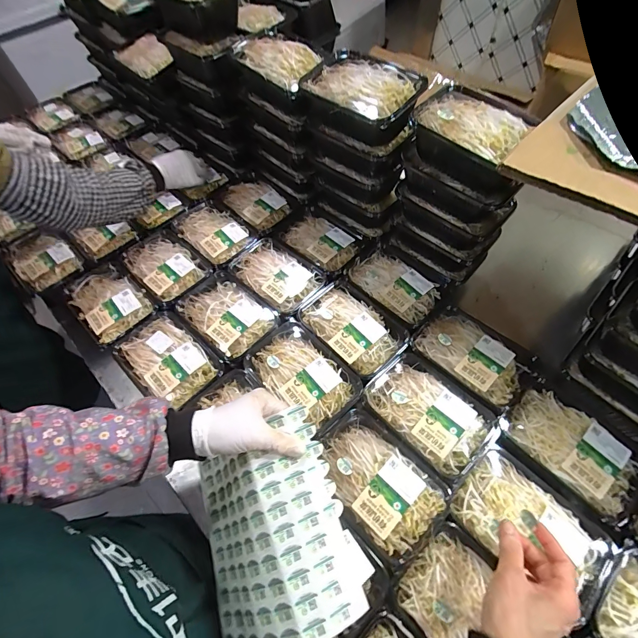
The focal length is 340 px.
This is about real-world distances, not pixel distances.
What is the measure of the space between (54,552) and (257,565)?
18.6 cm

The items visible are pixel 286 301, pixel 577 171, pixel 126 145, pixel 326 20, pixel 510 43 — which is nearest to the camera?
pixel 577 171

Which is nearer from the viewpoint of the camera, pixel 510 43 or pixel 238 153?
pixel 238 153

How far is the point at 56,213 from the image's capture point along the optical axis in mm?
549

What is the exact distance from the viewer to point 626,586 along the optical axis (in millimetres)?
406

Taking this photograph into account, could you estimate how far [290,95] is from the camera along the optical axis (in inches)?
22.92

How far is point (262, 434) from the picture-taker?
36.4cm

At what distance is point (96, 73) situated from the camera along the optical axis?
1038mm

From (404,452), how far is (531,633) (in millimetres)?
217

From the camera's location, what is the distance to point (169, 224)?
0.742 m

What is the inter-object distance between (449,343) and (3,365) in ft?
2.539

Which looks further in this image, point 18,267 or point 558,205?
point 558,205

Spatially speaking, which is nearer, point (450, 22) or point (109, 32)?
point (109, 32)

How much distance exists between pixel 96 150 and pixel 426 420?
1004 mm

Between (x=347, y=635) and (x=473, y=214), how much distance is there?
1.904 ft

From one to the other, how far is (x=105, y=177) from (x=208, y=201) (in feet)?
0.695

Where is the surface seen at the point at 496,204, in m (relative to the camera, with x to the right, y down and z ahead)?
(0.259, -0.167, 0.503)

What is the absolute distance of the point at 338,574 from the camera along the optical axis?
0.340 metres

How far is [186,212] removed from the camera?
0.771 m

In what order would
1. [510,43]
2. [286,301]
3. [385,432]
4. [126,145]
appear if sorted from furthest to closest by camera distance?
[510,43] → [126,145] → [286,301] → [385,432]

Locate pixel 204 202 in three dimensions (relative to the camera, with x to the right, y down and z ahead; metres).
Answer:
(-0.262, -0.266, 0.786)

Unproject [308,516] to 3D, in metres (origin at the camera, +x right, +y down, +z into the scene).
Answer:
(-0.011, 0.202, 0.353)

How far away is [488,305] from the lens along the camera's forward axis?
69.4 centimetres
